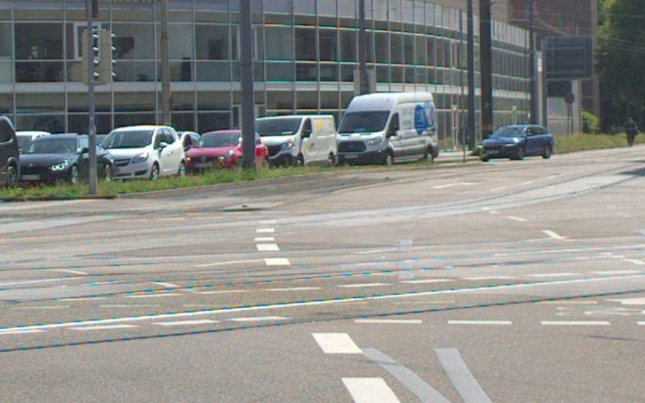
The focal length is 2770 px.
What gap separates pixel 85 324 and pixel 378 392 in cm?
530

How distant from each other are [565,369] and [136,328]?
13.1ft

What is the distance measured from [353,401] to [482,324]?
4.92 m

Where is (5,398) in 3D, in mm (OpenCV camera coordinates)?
(-1794, 1106, 15598)

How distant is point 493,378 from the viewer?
16.8 m

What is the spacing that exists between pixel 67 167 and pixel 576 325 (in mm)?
45969

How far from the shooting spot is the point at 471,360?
703 inches

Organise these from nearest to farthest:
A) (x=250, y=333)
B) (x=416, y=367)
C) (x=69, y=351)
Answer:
(x=416, y=367) → (x=69, y=351) → (x=250, y=333)

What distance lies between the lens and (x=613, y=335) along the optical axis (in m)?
19.8

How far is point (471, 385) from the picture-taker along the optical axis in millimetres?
16465

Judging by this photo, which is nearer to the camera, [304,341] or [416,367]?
[416,367]

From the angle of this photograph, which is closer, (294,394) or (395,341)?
(294,394)

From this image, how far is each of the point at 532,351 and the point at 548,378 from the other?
5.11 feet

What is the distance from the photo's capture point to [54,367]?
17.3 meters

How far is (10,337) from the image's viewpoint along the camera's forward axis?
19681mm

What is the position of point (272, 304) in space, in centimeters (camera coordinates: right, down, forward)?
(-41, 84, 2286)

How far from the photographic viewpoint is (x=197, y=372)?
17.0m

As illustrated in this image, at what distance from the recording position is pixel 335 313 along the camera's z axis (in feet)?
69.7

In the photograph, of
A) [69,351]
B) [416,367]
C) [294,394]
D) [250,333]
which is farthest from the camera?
[250,333]

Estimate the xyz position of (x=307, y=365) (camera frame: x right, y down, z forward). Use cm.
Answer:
(-9, 102, 1744)

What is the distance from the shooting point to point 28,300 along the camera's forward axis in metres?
23.9

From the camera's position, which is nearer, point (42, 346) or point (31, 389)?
point (31, 389)

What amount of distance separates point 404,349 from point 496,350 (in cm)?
62
